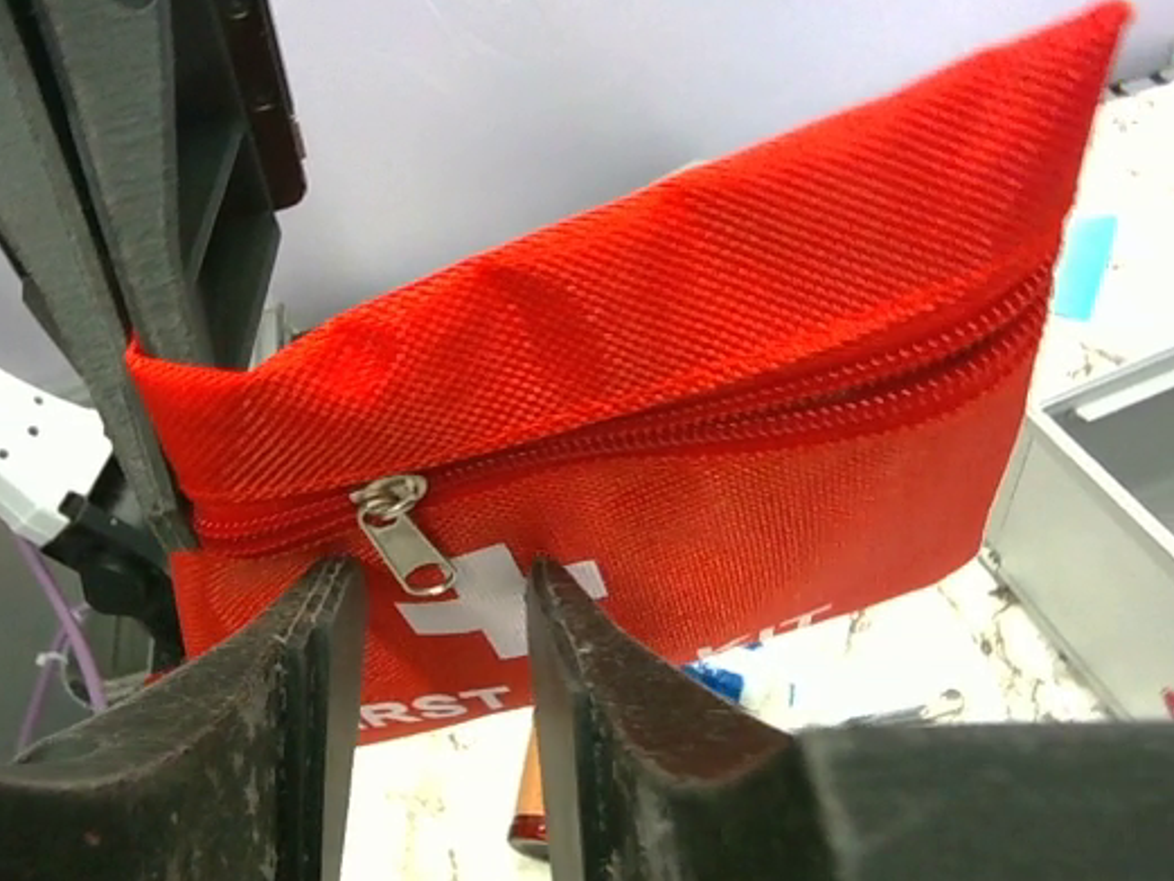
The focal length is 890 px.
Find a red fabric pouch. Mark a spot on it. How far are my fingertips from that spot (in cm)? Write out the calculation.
Where the fingertips would meet: pixel (440, 580), depth ~ 14.9 cm
Red fabric pouch: pixel (731, 390), depth ~ 11.7 cm
Forward = object depth - fingertip depth = 11.7 - 14.9 = -3.2 cm
Right of the fingertips ~ 4.0 cm
Down from the fingertips ~ -2.9 cm
Distance = sqrt(forward**2 + right**2 + down**2) = sqrt((-3.2)**2 + 4.0**2 + (-2.9)**2) = 5.9 cm
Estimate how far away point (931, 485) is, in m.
0.14
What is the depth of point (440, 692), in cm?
15.8
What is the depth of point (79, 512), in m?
0.43
